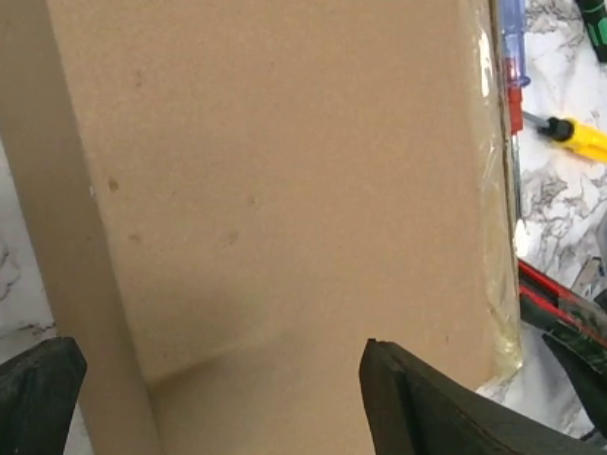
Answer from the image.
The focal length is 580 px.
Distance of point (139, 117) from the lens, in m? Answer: Depth: 0.142 metres.
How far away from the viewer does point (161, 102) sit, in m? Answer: 0.146 metres or so.
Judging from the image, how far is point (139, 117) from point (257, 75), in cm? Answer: It comes to 4.0 centimetres.
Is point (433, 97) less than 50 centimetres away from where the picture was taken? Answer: Yes.
